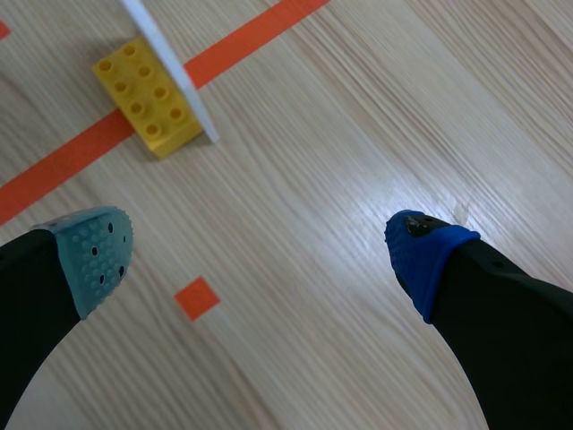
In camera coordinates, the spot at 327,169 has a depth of 23.4 cm.
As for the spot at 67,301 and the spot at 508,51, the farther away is the spot at 508,51.
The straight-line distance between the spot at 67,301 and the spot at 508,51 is 32.1 cm.
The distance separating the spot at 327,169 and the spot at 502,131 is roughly 13.5 cm.
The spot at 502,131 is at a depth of 25.2 cm.
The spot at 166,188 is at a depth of 22.1 cm.
